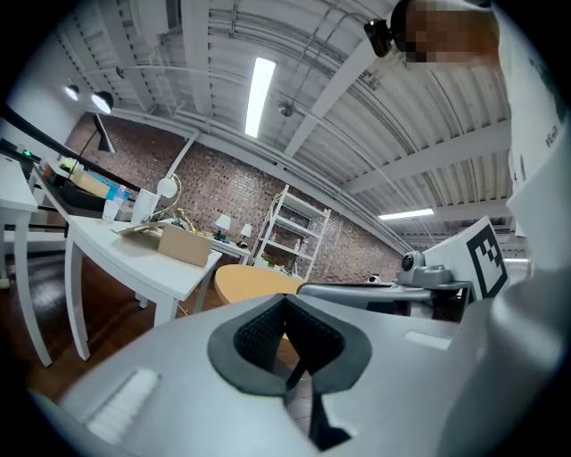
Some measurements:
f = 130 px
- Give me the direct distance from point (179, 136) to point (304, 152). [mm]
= 2699
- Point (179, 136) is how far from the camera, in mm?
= 2093
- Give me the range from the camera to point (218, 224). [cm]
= 169.2
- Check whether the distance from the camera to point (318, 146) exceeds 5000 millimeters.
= no
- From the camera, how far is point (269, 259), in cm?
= 219.6
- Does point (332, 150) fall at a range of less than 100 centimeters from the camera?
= no
